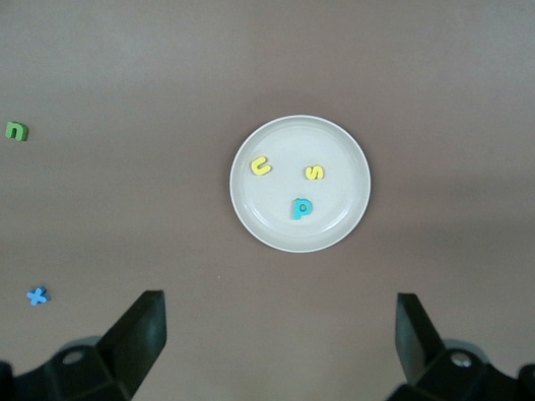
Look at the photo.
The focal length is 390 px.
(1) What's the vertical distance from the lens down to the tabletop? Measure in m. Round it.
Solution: 0.56 metres
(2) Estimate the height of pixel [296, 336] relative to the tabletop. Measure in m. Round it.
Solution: 0.00 metres
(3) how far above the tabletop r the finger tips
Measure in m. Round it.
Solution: 0.41 metres
